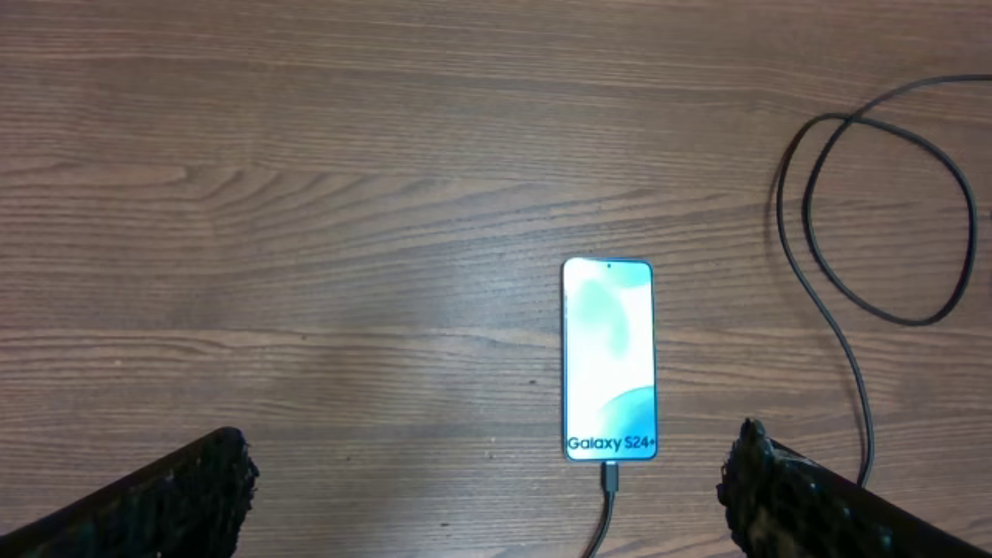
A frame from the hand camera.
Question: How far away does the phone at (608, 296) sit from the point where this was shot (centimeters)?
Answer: Depth: 40.8 cm.

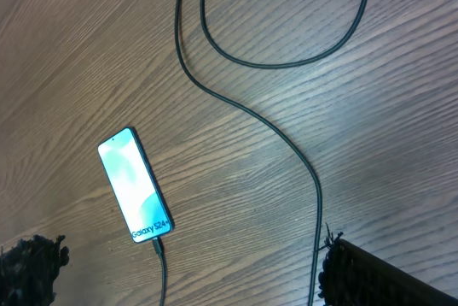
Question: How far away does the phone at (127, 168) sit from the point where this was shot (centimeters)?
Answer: Depth: 40.2 cm.

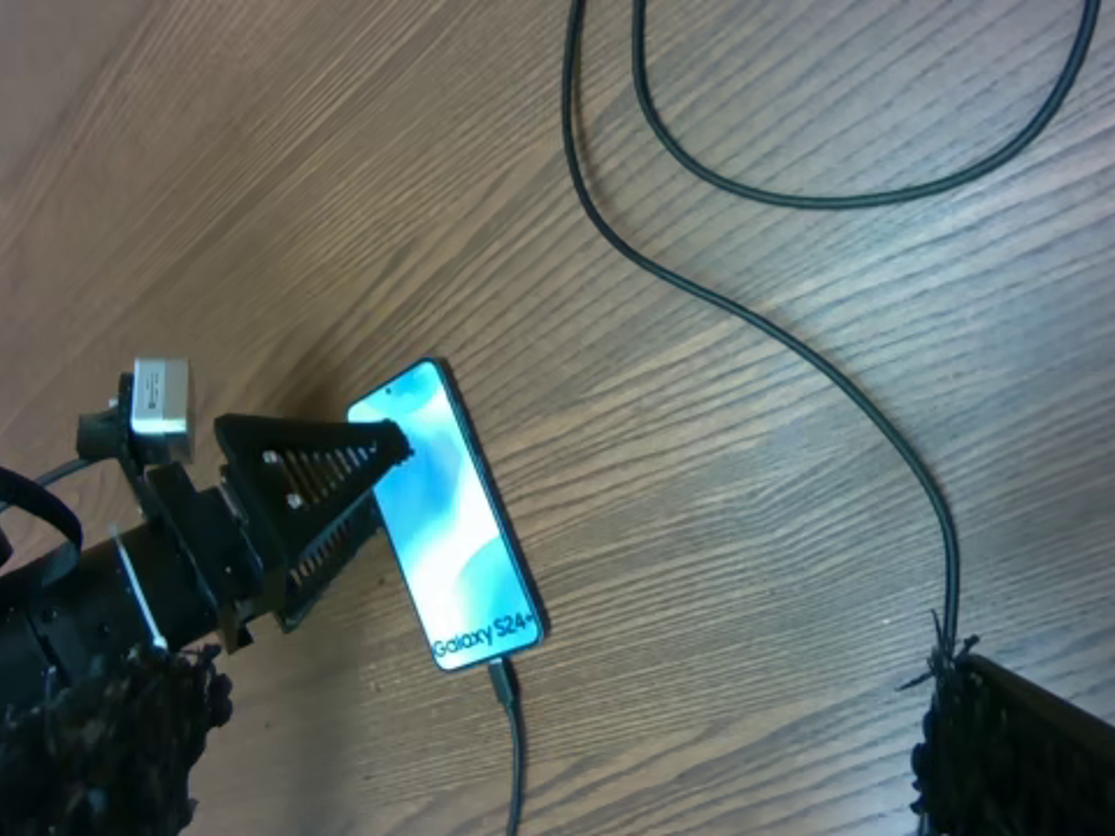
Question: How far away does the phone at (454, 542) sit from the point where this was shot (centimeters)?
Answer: Depth: 40.0 cm.

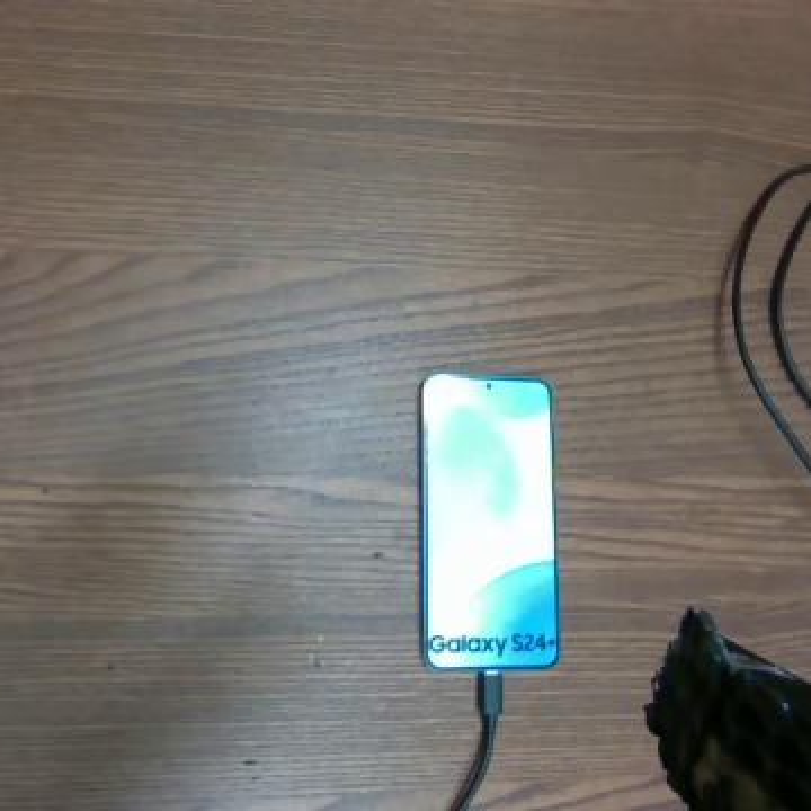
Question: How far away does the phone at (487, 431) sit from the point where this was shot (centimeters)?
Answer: Depth: 40.8 cm.

